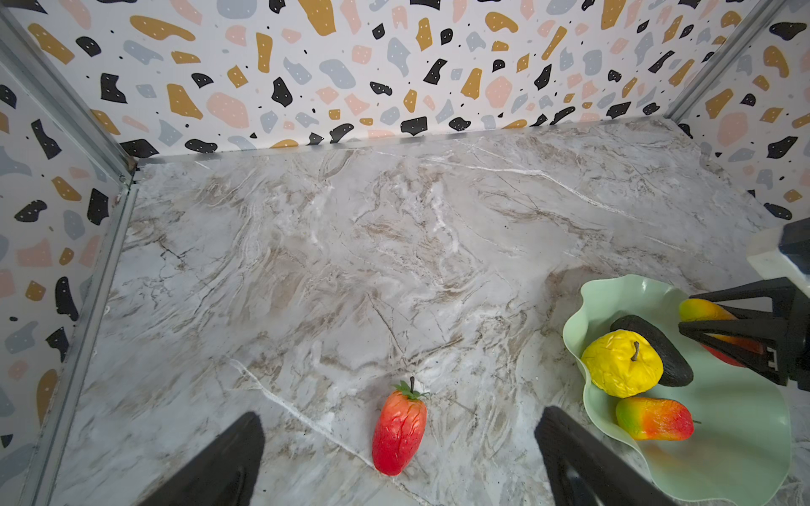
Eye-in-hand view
**Were this image turned on its side clockwise, would the bumpy yellow fruit at pixel (622, 362) be shown below or above the red strawberry at pixel (403, 417)?
[1] above [2] below**
[2] below

**To guide a person at the camera from the dark avocado at pixel (676, 376) to the red strawberry at pixel (403, 417), do I say go right or left?
[1] left [2] right**
[1] left

**If the bumpy yellow fruit at pixel (622, 362) were pushed to the right in the image, would it end up nearer the photo's centre?
[1] no [2] yes**
[1] no

